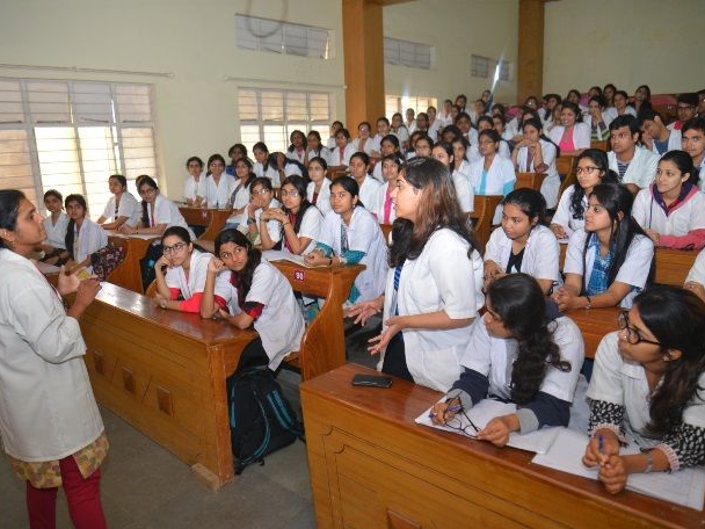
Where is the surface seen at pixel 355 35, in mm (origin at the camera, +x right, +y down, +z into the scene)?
(54, -4020, 9514)

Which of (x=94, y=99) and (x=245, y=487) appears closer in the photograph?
(x=245, y=487)

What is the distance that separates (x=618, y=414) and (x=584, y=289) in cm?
113

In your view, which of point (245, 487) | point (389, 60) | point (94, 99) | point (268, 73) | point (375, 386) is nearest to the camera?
point (375, 386)

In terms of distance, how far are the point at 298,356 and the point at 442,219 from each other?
1.39 meters

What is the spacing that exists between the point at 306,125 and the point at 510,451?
8664mm

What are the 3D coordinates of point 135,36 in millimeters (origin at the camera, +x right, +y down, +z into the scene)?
(-2785, -2921, 6996)

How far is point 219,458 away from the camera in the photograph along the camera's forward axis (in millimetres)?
2533

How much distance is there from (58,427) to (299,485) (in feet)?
3.78

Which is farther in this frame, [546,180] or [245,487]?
[546,180]

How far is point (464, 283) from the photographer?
1.80 meters

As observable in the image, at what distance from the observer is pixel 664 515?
3.79ft

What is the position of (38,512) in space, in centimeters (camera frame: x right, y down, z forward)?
(-111, 88, 193)

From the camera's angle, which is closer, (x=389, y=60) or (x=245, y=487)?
(x=245, y=487)

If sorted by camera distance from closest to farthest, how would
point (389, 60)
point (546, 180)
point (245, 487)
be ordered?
point (245, 487)
point (546, 180)
point (389, 60)

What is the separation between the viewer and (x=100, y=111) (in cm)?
700

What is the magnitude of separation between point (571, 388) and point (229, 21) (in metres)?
7.85

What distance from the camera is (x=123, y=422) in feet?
10.5

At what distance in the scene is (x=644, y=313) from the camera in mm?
1394

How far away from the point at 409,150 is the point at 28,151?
4.85 metres

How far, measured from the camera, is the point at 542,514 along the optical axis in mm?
1321

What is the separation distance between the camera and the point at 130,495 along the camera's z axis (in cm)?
253

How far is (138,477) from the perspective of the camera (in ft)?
8.77
